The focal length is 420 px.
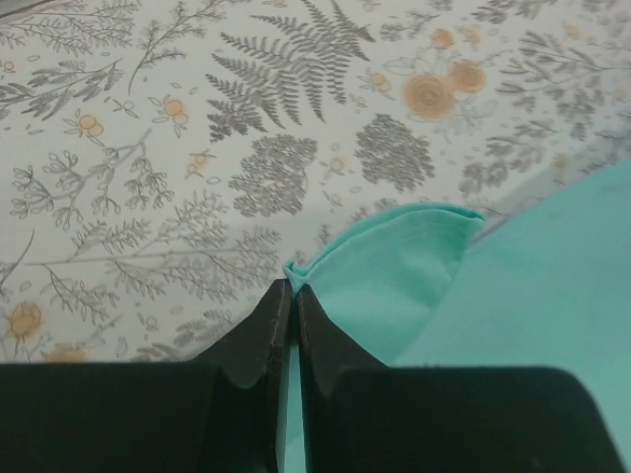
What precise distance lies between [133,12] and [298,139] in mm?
155

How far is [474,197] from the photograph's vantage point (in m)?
0.320

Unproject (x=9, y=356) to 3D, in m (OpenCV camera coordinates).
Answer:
(-0.179, 0.070, 0.235)

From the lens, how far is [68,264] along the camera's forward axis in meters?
0.254

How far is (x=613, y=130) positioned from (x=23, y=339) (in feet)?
1.520

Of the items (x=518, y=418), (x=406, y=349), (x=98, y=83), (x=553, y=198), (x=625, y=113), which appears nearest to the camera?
(x=518, y=418)

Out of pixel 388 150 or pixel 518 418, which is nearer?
pixel 518 418

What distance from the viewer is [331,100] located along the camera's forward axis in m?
0.318

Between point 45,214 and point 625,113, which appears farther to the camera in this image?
point 625,113

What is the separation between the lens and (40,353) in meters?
0.240

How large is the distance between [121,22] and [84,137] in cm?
9.5

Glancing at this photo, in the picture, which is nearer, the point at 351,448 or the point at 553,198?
the point at 351,448

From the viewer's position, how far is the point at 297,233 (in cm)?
28.8

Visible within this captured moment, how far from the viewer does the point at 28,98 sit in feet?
0.901

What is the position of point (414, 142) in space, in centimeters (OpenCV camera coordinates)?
(7.5, -7.1, 32.2)

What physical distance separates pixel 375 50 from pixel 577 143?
18.1cm

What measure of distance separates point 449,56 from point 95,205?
293 millimetres

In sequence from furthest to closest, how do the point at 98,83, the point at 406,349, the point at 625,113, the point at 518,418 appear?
the point at 625,113, the point at 98,83, the point at 406,349, the point at 518,418

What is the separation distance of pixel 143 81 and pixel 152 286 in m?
0.146

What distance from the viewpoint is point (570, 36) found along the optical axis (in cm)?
37.9

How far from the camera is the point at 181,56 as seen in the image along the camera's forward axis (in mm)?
303

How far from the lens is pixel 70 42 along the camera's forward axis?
0.951 feet

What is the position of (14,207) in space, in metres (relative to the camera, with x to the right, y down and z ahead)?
(-0.190, -0.018, 0.256)
